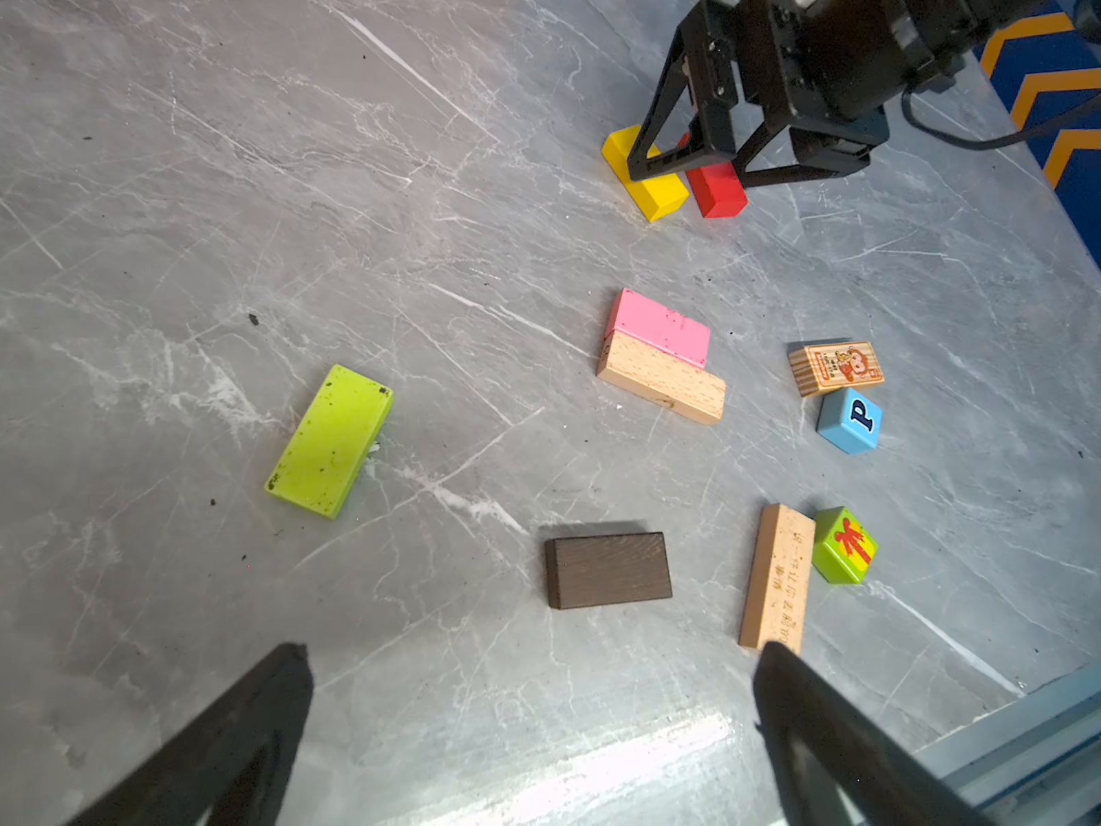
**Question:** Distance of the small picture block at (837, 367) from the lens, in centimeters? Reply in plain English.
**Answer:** The depth of the small picture block at (837, 367) is 30.6 centimeters.

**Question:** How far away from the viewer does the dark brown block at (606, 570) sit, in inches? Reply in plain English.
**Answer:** The estimated depth of the dark brown block at (606, 570) from the camera is 8.8 inches.

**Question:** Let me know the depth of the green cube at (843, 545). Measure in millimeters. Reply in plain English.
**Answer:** In this image, the depth of the green cube at (843, 545) is roughly 258 millimeters.

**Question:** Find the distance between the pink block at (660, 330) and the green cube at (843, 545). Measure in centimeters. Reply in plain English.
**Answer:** The Euclidean distance from the pink block at (660, 330) to the green cube at (843, 545) measures 15.2 centimeters.

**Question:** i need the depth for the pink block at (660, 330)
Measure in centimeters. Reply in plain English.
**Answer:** The distance between the lens and the pink block at (660, 330) is 27.7 centimeters.

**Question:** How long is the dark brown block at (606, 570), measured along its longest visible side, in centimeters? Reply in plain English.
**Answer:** End to end, the dark brown block at (606, 570) spans about 6.3 centimeters.

